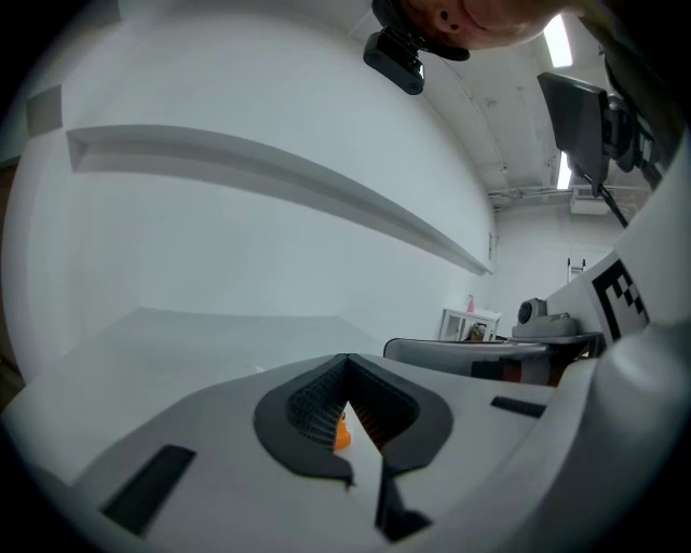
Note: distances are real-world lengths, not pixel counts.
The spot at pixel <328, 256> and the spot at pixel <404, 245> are 70 centimeters apart.
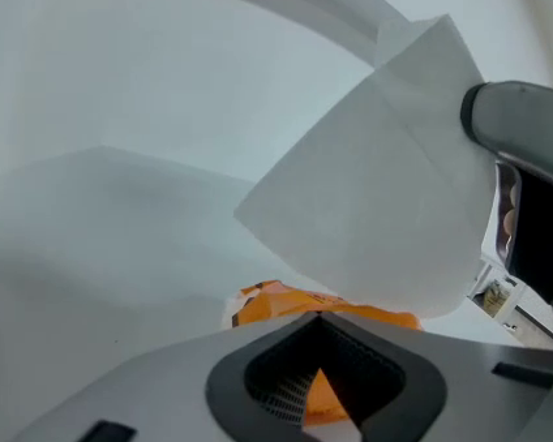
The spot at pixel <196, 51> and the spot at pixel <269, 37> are 24 centimeters apart.
